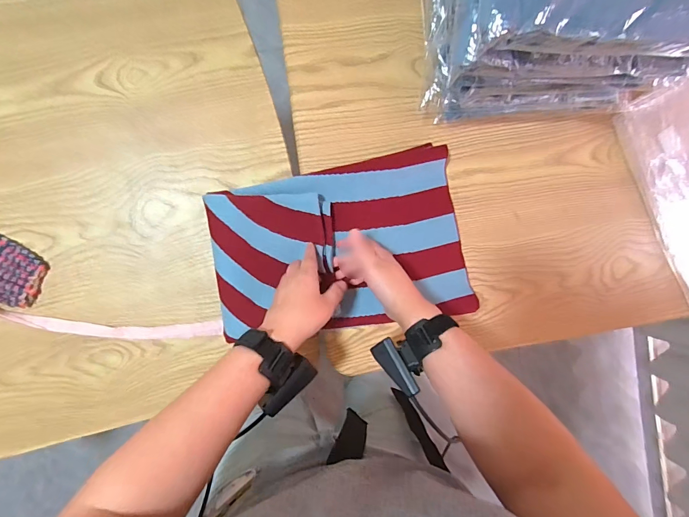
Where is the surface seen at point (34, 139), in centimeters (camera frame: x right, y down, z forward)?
(-41.4, -15.9, 48.2)

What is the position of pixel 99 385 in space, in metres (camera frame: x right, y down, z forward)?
(-0.340, 0.176, 0.503)

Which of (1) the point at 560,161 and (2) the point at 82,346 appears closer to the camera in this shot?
(2) the point at 82,346

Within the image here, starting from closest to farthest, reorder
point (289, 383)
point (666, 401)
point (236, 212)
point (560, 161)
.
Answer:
point (289, 383) < point (236, 212) < point (560, 161) < point (666, 401)

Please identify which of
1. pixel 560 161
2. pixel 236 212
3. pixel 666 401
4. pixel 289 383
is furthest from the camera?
pixel 666 401

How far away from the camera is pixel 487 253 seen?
21.57 inches

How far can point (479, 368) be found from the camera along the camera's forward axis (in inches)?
13.97

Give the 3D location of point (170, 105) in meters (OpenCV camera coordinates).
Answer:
(-0.240, -0.210, 0.499)

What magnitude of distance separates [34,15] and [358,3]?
425 mm

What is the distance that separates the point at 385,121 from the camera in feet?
1.693

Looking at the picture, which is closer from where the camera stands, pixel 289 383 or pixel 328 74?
pixel 289 383

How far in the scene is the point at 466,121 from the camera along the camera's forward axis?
0.533 m

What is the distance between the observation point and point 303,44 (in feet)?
1.666

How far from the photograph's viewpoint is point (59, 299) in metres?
0.495

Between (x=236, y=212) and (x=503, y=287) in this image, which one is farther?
(x=503, y=287)

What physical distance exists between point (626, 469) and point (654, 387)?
1.217ft

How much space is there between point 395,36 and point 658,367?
1542 mm

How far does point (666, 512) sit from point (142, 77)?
216.1 cm

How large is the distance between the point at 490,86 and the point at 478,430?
38.7 centimetres

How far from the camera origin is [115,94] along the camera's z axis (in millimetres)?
492

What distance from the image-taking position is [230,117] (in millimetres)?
505

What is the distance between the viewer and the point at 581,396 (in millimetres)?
1512

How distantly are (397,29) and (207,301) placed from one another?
1.551 feet
